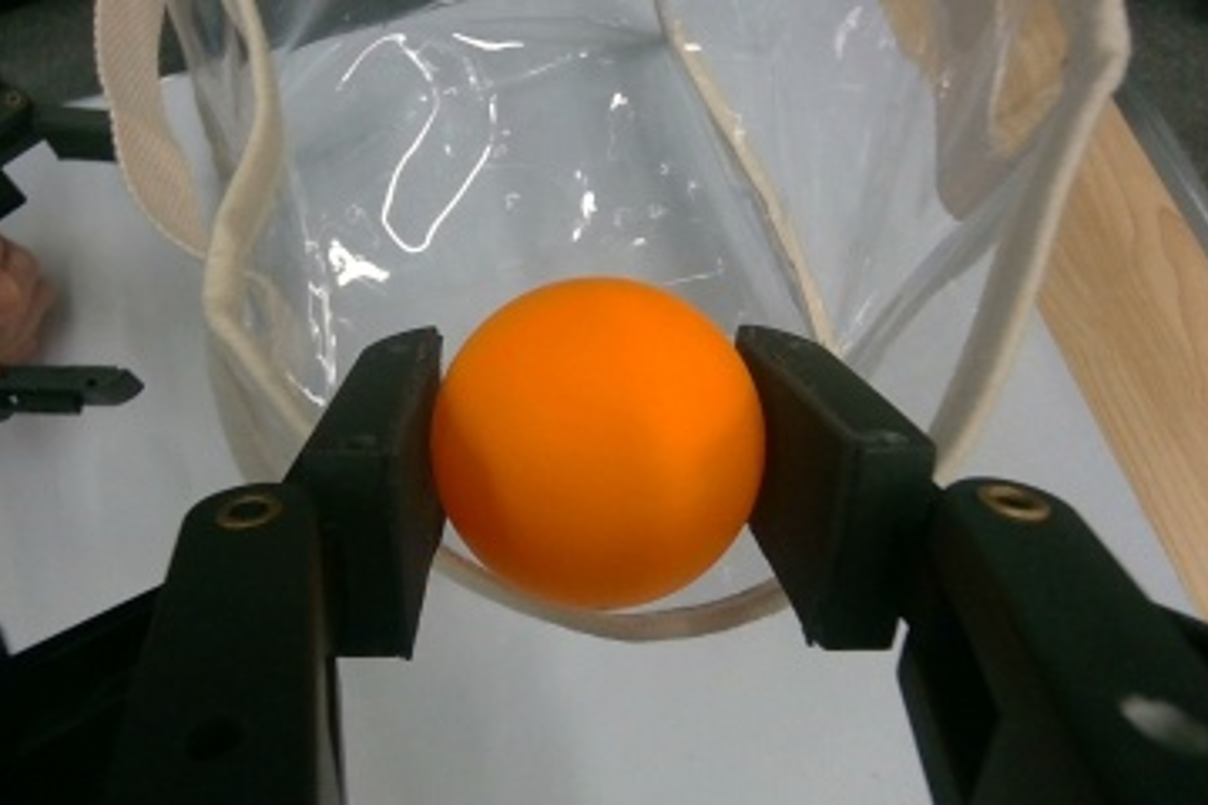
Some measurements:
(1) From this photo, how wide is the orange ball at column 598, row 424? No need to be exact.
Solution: 0.04 m
